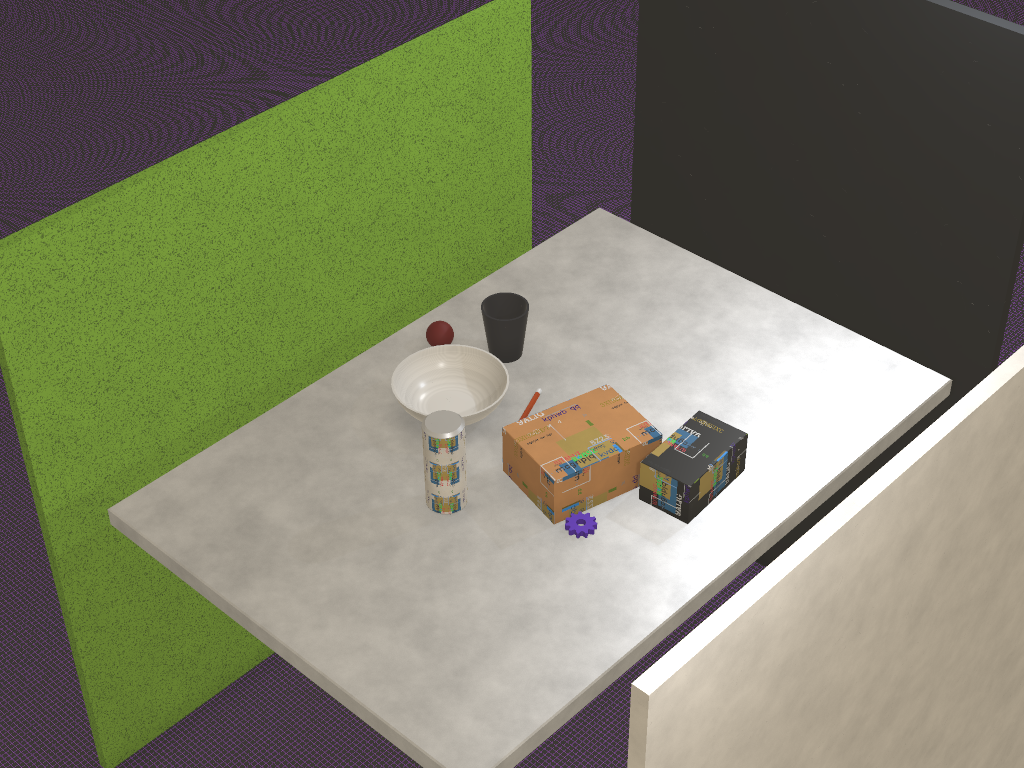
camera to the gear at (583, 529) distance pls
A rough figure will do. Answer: The gear at (583, 529) sits about 2.1 meters away.
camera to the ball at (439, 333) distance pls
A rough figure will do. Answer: The ball at (439, 333) sits about 2.4 meters away.
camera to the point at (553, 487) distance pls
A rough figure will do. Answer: The point at (553, 487) sits about 2.1 meters away.
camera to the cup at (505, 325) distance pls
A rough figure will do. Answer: The cup at (505, 325) sits about 2.4 meters away.
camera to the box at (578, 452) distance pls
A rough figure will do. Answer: The box at (578, 452) sits about 2.2 meters away.
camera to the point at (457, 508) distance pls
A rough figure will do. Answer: The point at (457, 508) sits about 2.2 meters away.
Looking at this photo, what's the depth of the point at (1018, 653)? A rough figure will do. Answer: Around 2.3 meters.
